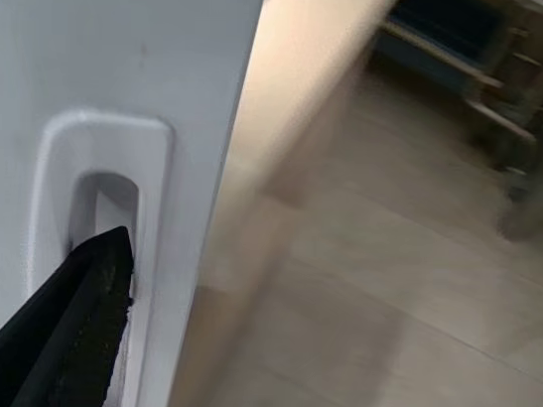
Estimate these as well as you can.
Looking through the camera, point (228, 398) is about 1.34 meters away.
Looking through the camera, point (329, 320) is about 1.55 meters away.
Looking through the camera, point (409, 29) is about 1.93 meters away.
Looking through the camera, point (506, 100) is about 1.99 meters away.
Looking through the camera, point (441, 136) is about 2.13 meters away.
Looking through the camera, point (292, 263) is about 1.62 meters away.
